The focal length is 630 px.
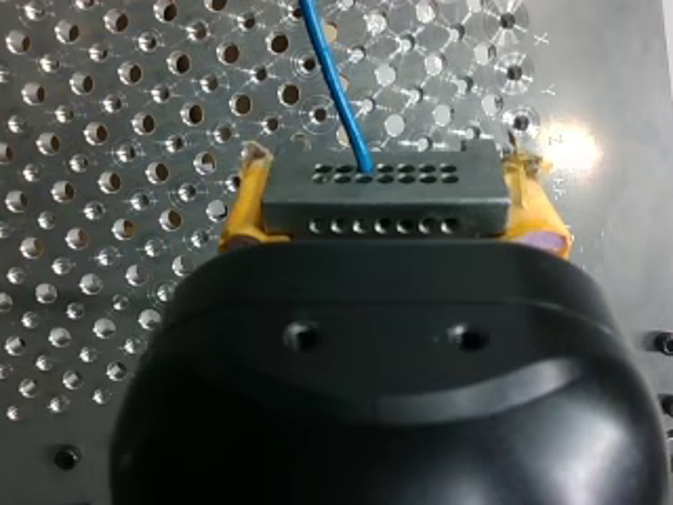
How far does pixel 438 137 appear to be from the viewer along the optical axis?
25.8 centimetres

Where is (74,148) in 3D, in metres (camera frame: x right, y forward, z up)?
(-0.106, 0.263, 0.042)

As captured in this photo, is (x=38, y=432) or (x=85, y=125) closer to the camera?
(x=85, y=125)

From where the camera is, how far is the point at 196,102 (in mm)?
258

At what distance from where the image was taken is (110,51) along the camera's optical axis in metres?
0.255

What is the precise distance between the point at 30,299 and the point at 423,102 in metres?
0.186

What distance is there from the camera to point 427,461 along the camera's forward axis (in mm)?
69

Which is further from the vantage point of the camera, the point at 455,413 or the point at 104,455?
the point at 104,455

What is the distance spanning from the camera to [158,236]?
0.883 feet

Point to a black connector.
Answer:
(385, 190)

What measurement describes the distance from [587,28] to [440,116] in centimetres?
6.7

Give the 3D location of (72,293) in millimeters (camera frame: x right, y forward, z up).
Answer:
(-113, 275, -18)

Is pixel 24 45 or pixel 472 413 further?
pixel 24 45

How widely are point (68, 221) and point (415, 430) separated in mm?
234

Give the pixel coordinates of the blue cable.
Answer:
[333,74]

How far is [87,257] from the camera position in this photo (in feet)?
0.892

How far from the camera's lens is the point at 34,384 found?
0.934ft

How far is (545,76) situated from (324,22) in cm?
9.1

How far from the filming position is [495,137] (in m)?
0.257
